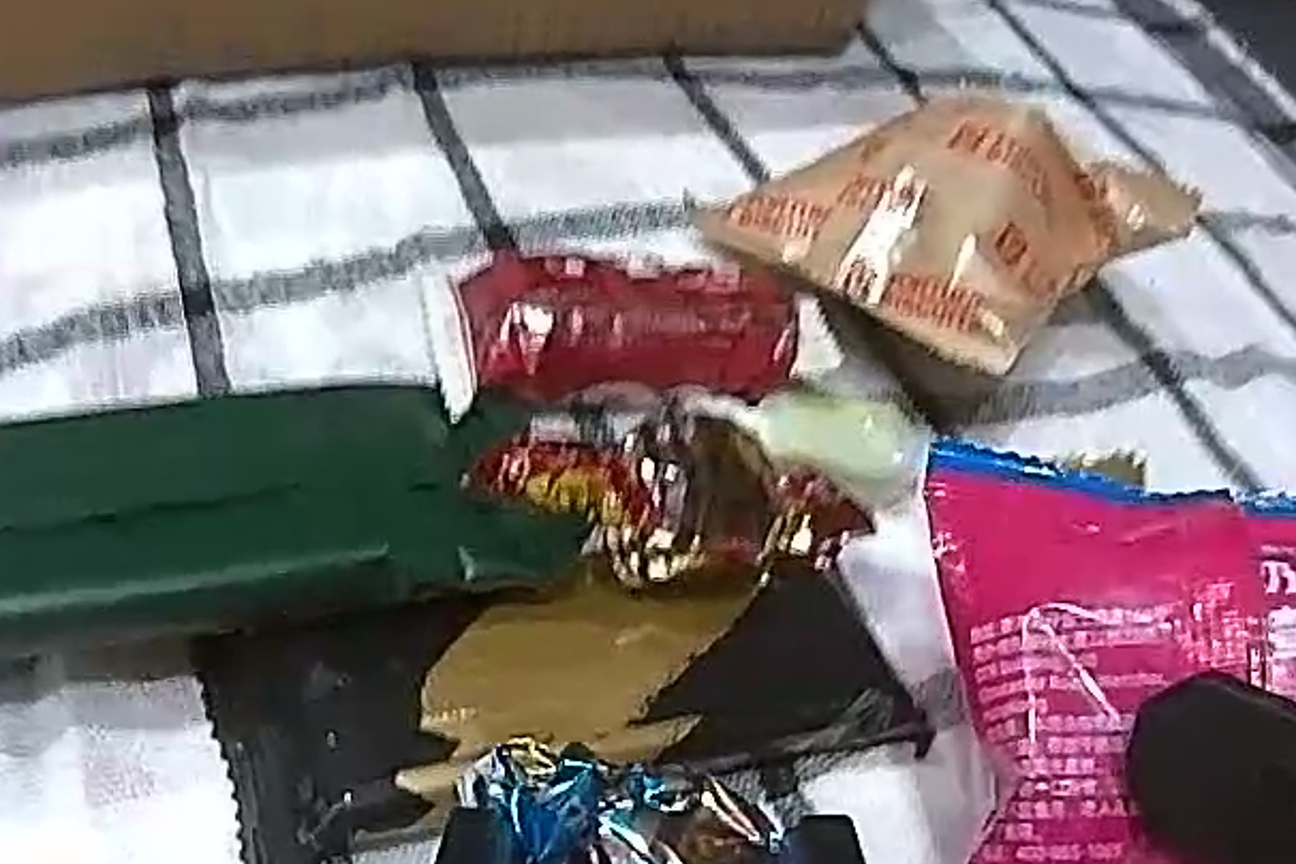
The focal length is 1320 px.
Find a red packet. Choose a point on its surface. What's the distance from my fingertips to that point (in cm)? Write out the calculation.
Where the fingertips would meet: at (645, 862), depth ≈ 13.1 cm
Red packet: at (619, 328), depth ≈ 19.5 cm
Forward = object depth - fingertip depth = 19.5 - 13.1 = 6.4 cm
Right of the fingertips ≈ -0.4 cm
Down from the fingertips ≈ -6.3 cm
Straight-line distance = √(forward² + right² + down²) = √(6.4² + (-0.4)² + (-6.3)²) = 9.0 cm
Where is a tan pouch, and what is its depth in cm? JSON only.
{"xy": [944, 232], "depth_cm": 21.4}
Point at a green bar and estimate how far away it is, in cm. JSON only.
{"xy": [195, 518], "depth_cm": 15.2}
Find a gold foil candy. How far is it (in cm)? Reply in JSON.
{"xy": [687, 486], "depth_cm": 16.1}
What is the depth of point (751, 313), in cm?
20.3
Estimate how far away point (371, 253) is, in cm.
21.8
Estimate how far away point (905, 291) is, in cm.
21.0
